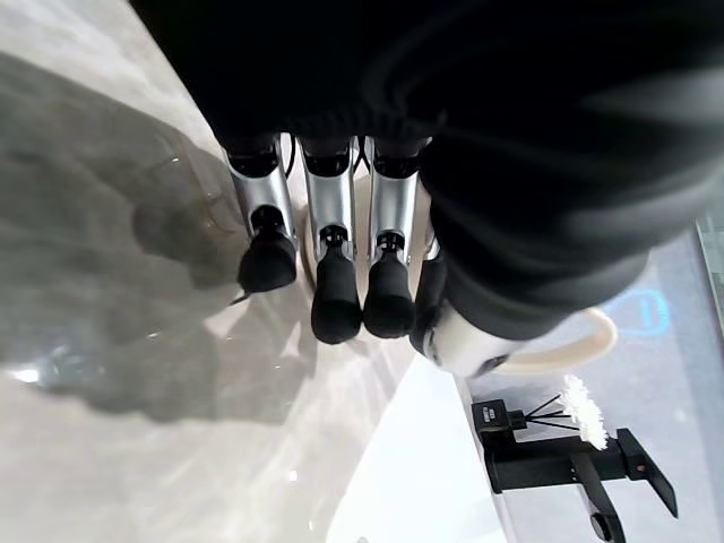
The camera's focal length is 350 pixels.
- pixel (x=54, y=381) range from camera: 0.100 meters
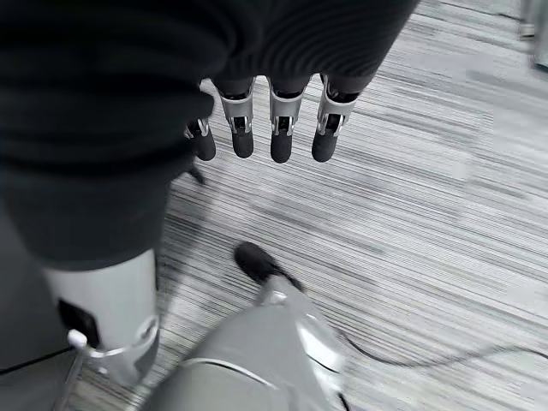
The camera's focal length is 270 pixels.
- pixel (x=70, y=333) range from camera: 0.073 meters
